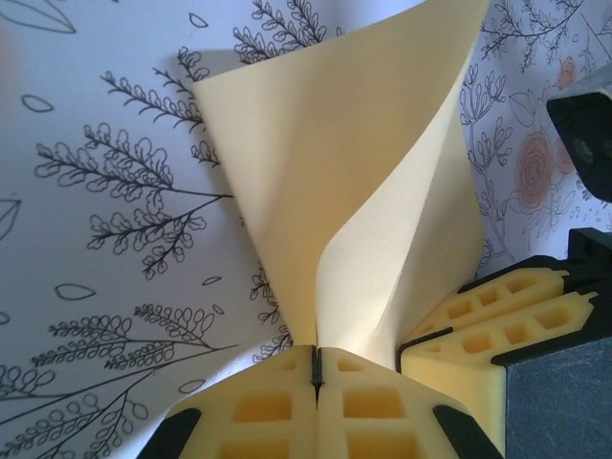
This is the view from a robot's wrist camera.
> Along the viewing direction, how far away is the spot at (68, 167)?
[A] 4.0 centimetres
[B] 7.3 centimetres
B
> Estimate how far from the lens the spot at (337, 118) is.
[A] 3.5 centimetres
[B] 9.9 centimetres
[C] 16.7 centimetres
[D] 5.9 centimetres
B
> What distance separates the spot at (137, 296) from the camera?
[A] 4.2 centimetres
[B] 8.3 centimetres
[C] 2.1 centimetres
B
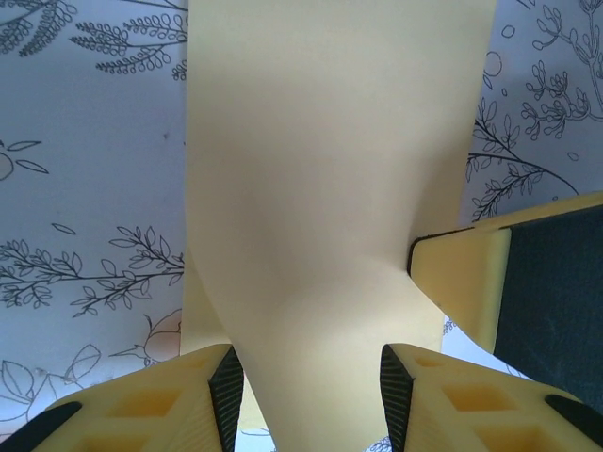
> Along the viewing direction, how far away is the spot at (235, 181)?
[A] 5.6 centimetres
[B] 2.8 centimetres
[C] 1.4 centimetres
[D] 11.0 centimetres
D
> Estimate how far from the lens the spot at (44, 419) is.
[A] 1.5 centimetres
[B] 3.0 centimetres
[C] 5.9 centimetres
C
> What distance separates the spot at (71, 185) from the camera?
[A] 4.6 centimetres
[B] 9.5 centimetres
B
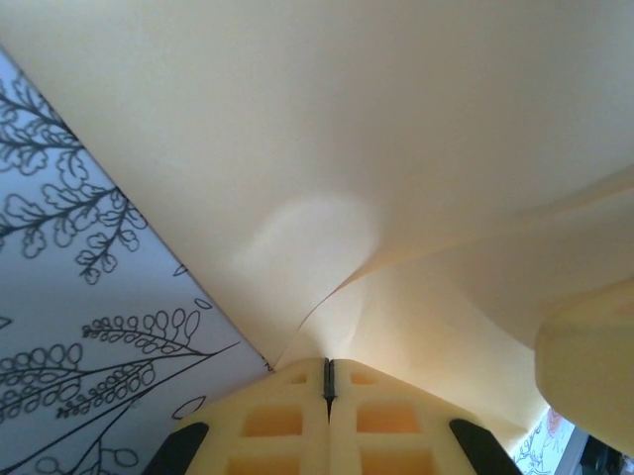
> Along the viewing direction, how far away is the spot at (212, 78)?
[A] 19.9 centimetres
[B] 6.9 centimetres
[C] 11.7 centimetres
B
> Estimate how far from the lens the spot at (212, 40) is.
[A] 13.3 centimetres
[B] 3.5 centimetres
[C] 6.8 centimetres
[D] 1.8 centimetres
C
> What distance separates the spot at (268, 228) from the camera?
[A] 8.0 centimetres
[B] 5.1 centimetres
A
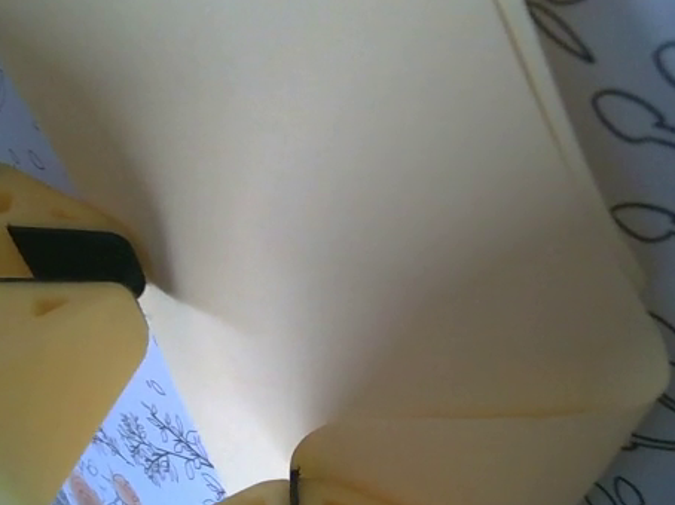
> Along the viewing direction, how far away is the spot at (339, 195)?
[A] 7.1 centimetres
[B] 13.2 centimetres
A
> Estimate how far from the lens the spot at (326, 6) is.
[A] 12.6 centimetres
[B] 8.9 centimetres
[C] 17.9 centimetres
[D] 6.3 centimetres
D
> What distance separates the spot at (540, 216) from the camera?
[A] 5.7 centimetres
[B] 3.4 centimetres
A
